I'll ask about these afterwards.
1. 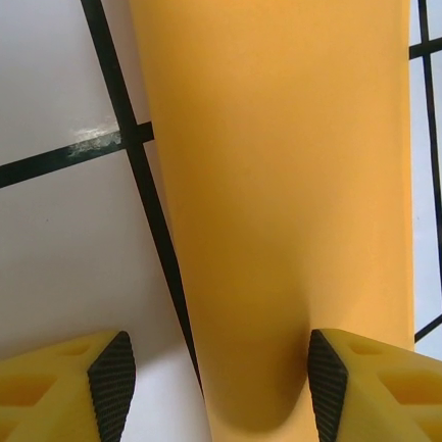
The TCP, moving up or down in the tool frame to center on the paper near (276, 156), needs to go 1.5 in up.
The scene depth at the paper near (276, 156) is 3.7 in.
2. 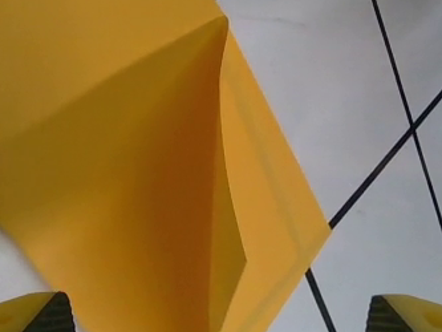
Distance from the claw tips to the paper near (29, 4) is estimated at 3.4 in.
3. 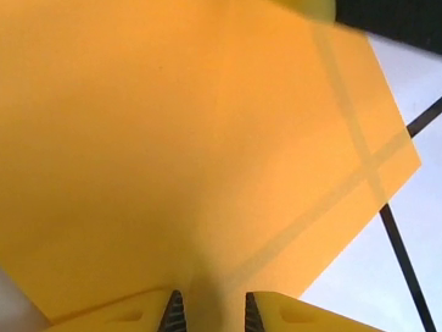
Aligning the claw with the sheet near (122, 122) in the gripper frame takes 0.7 in left and 1.4 in up.
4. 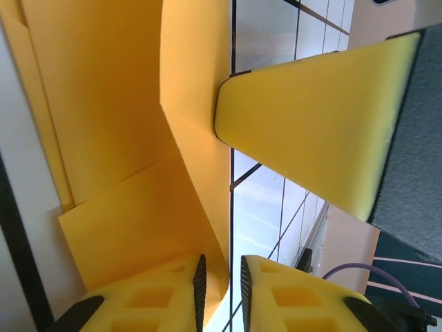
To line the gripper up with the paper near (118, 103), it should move 1.1 in left and 2.2 in up.
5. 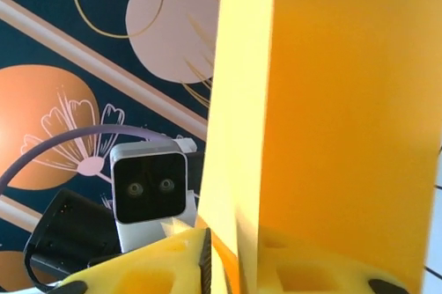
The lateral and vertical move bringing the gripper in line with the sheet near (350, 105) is 1.6 in right and 1.0 in up.
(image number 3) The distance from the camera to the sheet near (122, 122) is 3.5 in.
